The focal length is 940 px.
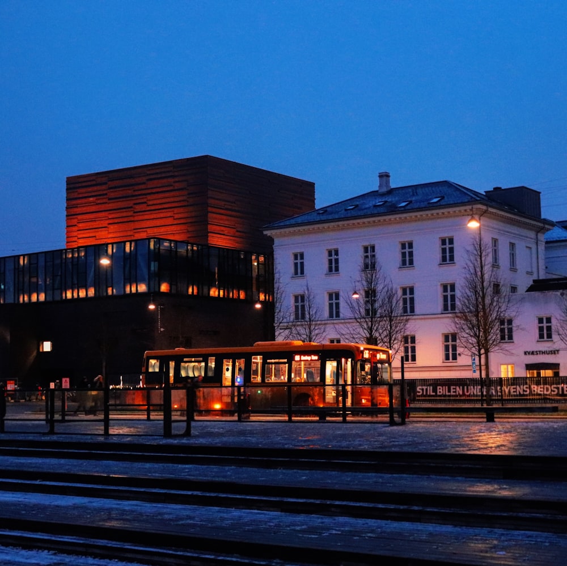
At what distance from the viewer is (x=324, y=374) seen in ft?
124

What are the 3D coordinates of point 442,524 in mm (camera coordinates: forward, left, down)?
(10914, -1855, 2817)

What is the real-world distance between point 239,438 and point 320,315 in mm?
50475

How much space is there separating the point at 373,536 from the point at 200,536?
1863 mm

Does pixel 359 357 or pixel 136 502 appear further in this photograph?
pixel 359 357

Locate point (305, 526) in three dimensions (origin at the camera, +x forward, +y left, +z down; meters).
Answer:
(10.84, -0.26, 2.83)

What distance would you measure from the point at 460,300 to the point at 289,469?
1955 inches

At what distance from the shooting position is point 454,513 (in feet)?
35.8

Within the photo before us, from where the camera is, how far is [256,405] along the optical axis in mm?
28812

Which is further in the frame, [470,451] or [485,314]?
[485,314]

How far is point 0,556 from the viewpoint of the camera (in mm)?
10039

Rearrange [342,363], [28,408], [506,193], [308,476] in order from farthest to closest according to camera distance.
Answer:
[506,193] → [342,363] → [28,408] → [308,476]

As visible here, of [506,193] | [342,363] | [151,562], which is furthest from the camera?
[506,193]

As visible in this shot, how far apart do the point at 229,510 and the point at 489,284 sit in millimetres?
51410

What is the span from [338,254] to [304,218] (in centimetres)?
436

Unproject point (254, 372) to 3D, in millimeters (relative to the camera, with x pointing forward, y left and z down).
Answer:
(39719, 1239, 3803)

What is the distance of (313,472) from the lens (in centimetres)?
1531

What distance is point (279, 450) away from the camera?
1684cm

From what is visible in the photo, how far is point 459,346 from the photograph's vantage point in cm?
6344

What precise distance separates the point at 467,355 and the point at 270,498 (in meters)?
51.8

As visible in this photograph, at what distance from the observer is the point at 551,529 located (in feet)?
33.3

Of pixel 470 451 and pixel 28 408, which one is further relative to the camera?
pixel 28 408

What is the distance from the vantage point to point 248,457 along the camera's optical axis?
1667 centimetres
